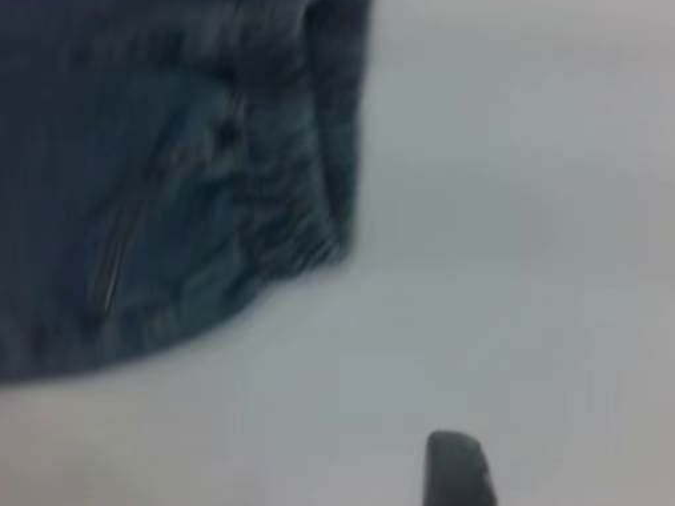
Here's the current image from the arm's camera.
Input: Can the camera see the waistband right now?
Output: Yes.
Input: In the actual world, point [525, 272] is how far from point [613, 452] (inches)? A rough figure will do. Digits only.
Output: 4
